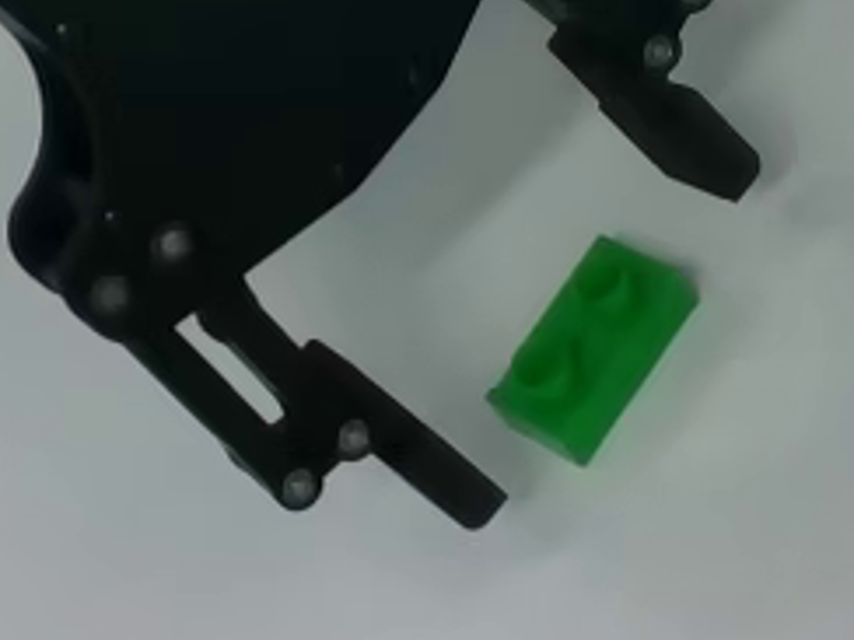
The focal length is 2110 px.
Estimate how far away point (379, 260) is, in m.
0.35
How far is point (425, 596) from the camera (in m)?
0.31
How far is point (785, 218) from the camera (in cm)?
31.7
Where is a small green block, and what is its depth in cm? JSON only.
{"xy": [596, 337], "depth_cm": 31.1}
